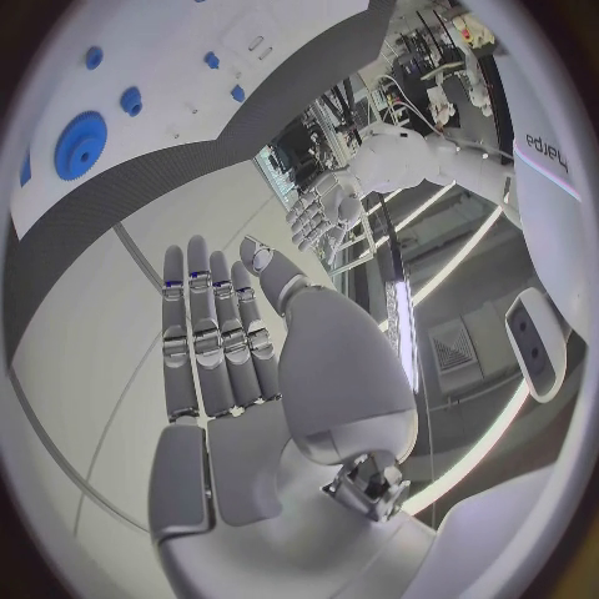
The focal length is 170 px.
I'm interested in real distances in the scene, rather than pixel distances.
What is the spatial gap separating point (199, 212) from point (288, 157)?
103.3 cm

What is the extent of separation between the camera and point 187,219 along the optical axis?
879mm

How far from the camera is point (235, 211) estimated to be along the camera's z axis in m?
1.027

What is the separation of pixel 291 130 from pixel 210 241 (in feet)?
4.073

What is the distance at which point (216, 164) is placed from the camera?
39.3 cm

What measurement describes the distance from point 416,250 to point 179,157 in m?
3.946

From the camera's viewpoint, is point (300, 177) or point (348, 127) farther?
point (300, 177)

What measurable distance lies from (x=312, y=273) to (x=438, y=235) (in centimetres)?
316.6

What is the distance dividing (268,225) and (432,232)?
11.400ft

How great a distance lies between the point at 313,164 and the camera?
1.508m

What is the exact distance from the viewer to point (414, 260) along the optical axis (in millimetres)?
2960

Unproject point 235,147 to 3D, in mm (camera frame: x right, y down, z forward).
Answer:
(-168, -351, 395)

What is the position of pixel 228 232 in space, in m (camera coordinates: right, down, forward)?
(-0.418, -0.346, 1.016)

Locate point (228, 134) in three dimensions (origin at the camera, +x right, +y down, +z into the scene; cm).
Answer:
(-15.1, -31.0, 30.5)

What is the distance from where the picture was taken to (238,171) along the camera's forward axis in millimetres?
1025

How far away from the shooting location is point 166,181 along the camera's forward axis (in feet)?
0.843

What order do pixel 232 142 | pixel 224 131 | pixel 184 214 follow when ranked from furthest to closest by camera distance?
pixel 184 214
pixel 232 142
pixel 224 131

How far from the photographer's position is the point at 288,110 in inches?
15.89

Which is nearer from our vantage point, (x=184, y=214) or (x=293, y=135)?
(x=184, y=214)

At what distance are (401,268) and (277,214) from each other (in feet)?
2.880

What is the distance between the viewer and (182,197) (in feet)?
2.754

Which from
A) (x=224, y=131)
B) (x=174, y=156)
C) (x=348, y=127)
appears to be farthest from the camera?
(x=348, y=127)

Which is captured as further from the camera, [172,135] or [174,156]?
[174,156]
